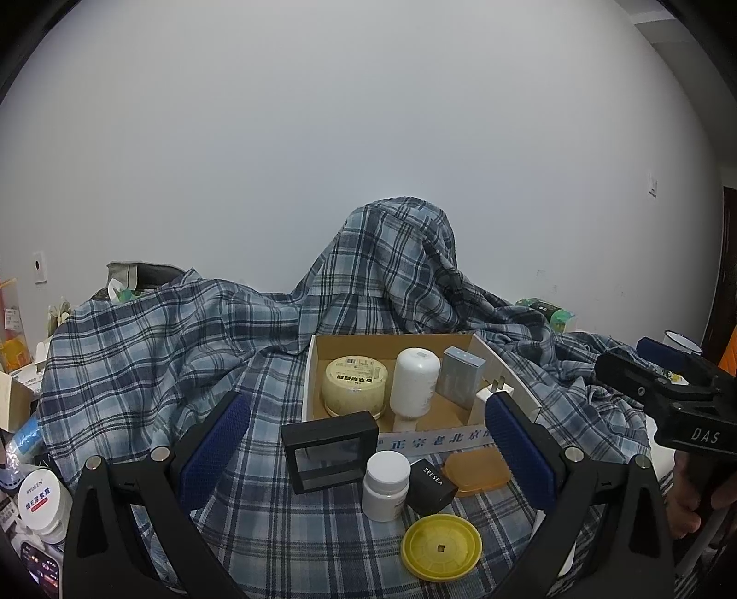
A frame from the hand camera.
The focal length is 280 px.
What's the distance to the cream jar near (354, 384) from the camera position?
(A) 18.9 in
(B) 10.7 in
B
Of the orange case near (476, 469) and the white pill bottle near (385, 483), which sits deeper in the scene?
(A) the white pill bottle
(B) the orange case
B
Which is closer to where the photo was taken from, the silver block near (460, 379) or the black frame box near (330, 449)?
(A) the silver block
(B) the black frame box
B
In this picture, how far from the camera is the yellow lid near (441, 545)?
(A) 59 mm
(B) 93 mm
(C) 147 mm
C
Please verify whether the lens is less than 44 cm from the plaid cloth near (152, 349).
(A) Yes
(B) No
A
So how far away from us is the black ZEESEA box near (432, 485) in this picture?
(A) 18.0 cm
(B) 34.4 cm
A
